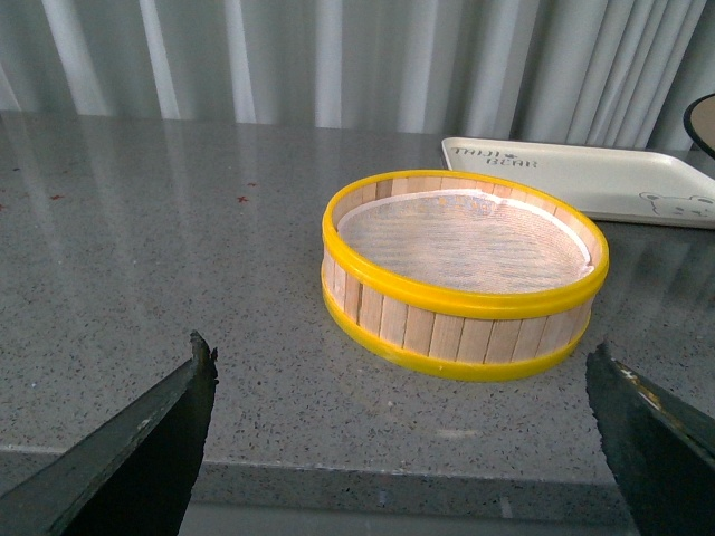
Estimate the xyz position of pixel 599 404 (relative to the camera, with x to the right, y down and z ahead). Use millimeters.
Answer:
(52, 28, 94)

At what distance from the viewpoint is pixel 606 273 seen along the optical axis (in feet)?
1.002

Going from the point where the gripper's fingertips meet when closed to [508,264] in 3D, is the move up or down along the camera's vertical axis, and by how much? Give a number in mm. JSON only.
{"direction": "up", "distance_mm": 30}

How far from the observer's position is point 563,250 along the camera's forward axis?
1.240ft

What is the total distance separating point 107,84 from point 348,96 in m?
0.425

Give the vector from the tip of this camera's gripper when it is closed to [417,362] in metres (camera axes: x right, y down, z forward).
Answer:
(0.031, 0.037, 0.193)

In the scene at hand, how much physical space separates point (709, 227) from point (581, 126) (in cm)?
31.3

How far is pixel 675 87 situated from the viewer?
29.62 inches

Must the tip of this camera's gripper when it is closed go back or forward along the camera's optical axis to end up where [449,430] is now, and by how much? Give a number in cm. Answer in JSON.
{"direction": "forward", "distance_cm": 15.9}

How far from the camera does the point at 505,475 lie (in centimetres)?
23.8

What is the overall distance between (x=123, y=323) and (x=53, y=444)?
104 mm

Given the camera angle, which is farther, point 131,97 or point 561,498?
point 131,97

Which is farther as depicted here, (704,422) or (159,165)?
(159,165)

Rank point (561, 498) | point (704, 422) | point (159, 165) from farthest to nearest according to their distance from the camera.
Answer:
point (159, 165) → point (561, 498) → point (704, 422)

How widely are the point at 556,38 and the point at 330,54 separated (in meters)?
0.361

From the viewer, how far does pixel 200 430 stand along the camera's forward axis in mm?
90

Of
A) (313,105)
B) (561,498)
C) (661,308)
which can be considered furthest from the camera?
(313,105)

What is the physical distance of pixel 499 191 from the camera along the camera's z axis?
0.435 meters

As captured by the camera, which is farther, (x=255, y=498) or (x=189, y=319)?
(x=189, y=319)

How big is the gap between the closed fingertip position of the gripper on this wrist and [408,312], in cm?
17.9

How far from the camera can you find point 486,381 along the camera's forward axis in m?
0.294

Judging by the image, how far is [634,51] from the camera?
0.688m

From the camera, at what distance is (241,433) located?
0.830 feet

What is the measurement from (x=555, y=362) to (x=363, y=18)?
2.062 feet

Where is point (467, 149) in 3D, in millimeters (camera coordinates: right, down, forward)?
(187, -212, 750)

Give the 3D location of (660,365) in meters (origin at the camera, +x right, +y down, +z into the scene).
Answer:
(0.219, 0.066, 0.318)

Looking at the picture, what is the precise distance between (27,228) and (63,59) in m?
0.471
